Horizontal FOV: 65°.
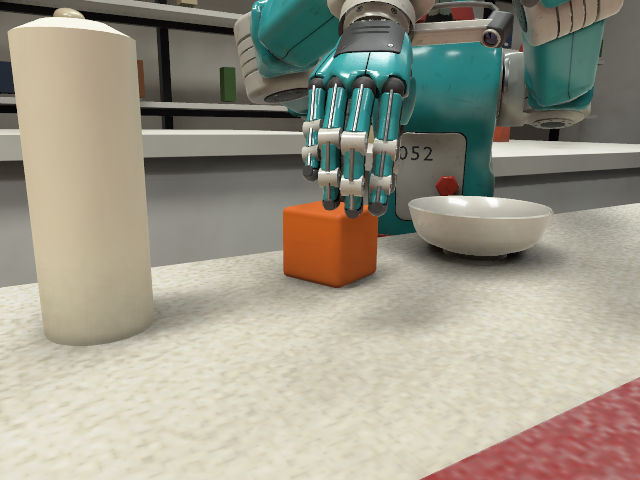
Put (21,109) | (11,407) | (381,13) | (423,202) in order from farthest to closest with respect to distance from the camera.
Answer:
1. (423,202)
2. (381,13)
3. (21,109)
4. (11,407)

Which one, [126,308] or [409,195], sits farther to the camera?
[409,195]

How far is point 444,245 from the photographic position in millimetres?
394

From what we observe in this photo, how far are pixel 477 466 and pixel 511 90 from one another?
0.571 m

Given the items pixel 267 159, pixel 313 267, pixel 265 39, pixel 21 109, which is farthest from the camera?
pixel 267 159

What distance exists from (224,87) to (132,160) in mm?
2900

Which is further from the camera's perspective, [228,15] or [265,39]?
[228,15]

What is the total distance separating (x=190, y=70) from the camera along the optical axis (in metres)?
3.367

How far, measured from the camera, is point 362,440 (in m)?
0.172

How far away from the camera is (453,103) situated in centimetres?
62.1

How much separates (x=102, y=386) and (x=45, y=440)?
0.036 m

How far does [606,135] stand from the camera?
5.493m

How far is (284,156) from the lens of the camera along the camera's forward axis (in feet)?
5.115

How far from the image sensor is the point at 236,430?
17.6 centimetres

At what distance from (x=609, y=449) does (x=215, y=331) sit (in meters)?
0.179

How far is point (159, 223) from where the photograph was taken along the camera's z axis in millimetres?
1398

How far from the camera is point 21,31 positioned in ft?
0.695

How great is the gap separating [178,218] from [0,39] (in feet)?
7.280

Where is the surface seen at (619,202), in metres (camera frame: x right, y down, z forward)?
(1.178, -0.147, 1.971)

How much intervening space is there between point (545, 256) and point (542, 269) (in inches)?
1.73

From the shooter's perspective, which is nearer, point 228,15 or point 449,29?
point 449,29

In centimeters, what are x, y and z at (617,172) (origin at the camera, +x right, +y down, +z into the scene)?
(114.1, -25.9, 192.1)

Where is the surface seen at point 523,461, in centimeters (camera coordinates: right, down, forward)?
(6.3, 6.9, 15.5)
